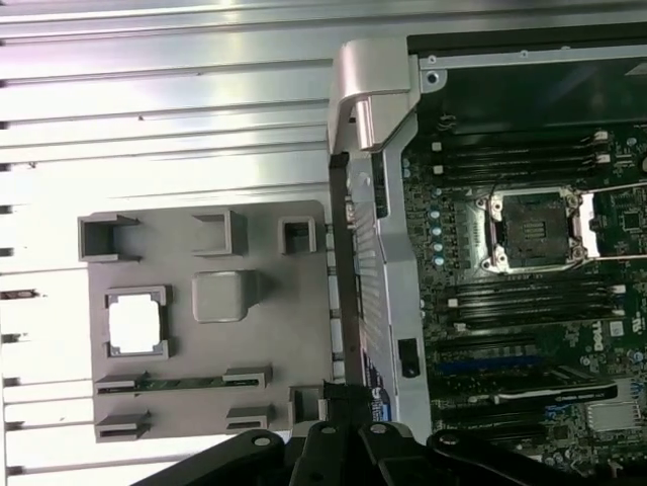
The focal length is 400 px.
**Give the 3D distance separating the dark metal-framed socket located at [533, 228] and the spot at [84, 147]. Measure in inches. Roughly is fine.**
That's roughly 17 inches.

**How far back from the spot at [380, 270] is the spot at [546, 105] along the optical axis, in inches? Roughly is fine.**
3 inches, approximately.

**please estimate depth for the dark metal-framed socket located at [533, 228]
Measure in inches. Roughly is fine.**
Somewhere near 14 inches.

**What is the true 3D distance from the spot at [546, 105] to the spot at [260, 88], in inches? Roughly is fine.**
Estimated: 10 inches.

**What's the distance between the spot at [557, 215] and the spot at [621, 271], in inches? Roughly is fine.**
Looks like 3 inches.

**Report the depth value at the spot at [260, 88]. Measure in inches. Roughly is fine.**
Depth: 15 inches.

